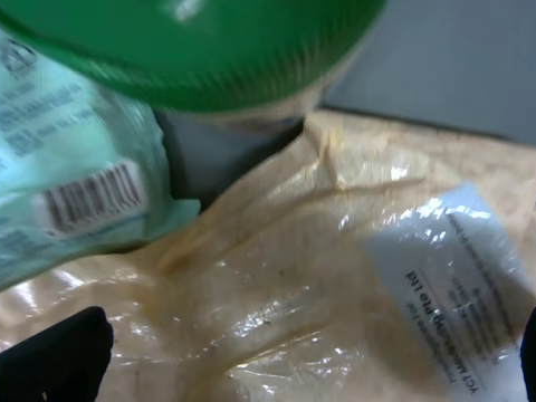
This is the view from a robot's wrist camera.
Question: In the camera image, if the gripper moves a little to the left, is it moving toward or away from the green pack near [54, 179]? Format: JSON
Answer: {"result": "toward"}

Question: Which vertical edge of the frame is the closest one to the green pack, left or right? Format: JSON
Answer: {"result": "left"}

